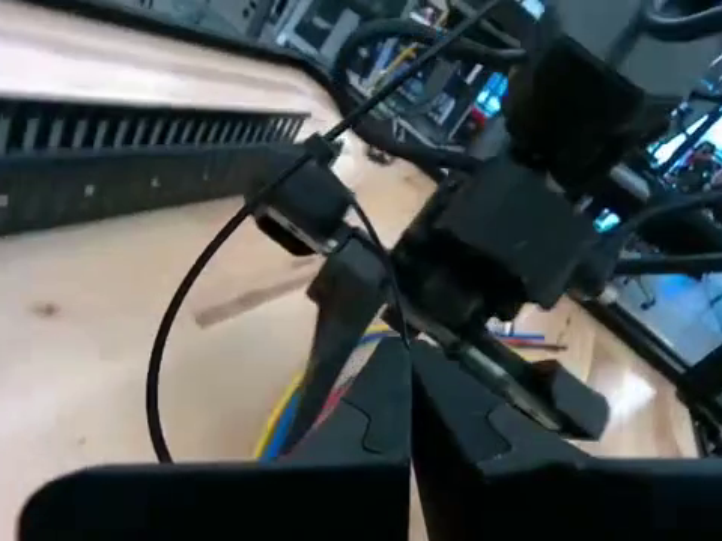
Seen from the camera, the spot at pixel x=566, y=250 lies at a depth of 0.173 meters.
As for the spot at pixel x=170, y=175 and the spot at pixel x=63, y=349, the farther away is the spot at pixel x=170, y=175.
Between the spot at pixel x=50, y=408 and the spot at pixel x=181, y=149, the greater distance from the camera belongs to the spot at pixel x=181, y=149.
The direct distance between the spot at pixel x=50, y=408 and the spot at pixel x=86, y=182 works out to 0.122 meters.
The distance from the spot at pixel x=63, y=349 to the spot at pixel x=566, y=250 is 0.206 meters.
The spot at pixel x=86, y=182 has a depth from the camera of 0.254 meters.
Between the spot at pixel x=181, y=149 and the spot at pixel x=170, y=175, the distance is 0.017 meters.
